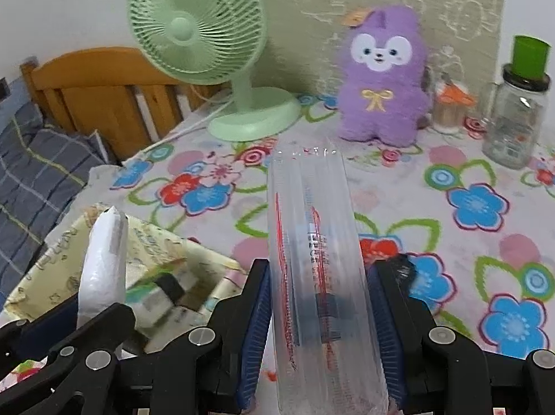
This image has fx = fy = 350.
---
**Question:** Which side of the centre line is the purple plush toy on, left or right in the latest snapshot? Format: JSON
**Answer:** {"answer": "right"}

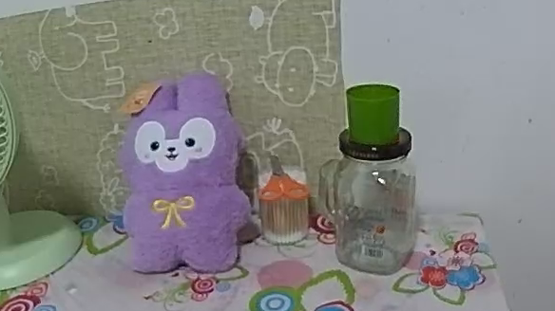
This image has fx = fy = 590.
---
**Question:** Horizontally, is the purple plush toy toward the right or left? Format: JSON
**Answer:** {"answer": "left"}

